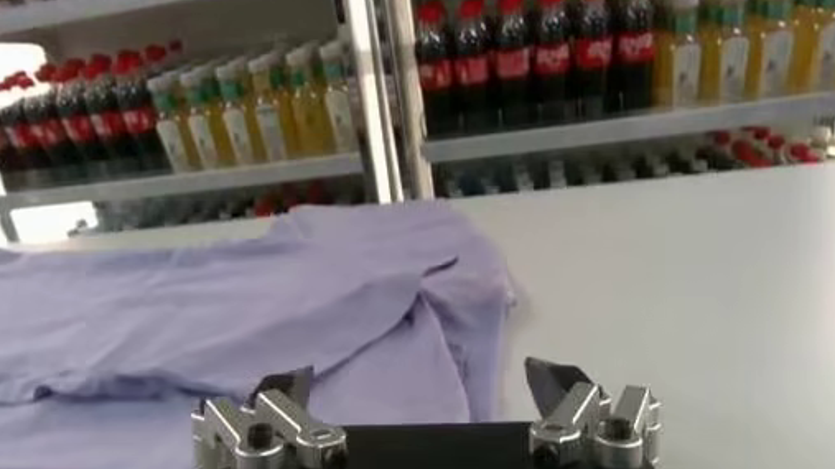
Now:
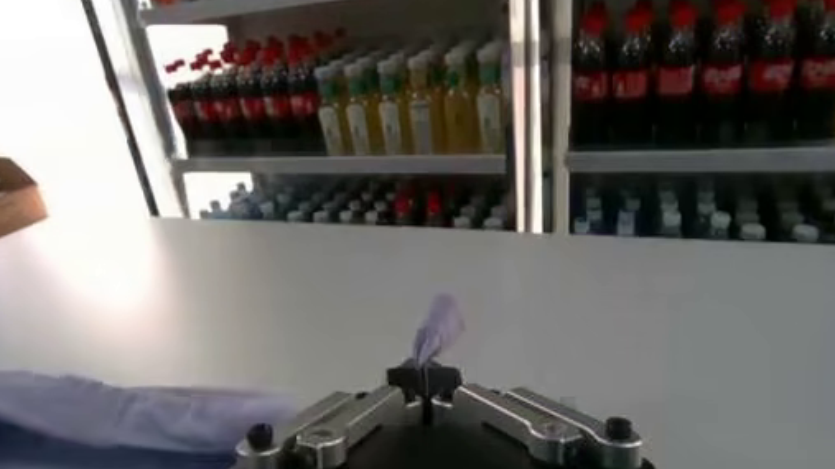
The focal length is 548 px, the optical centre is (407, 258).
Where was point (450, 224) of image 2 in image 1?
hidden
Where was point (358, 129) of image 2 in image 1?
[203, 141]
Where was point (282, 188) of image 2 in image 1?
[127, 217]
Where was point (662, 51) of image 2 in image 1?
[497, 38]
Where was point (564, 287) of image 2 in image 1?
[421, 251]
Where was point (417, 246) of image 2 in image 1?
[264, 235]
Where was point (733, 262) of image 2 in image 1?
[582, 206]
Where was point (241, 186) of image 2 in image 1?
[81, 223]
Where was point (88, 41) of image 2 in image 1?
out of view
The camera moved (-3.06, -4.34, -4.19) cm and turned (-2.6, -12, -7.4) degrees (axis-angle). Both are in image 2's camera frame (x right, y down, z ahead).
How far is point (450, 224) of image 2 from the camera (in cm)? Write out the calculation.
Same point in image 1: hidden, so can't triangulate
Estimated depth ≈ 122.3 cm
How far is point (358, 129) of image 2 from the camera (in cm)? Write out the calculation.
Same point in image 1: (203, 141)
Lens distortion: small
Corrected for the turn = (203, 141) rotated by (2.6, 12, 7.4) degrees = (341, 104)
Disparity in y = 104 − 129 = -25 px
Pixels from centre = 104 − 258 = -154 px
Depth = (focal length × move down − pixels from centre × move ahead) ÷ disparity = (548 × (-4.34) − (-154) × (-4.19)) ÷ (-25) = (-2378.32 − 645.26) ÷ (-25) = -3023.58 ÷ (-25) = 120.9 cm
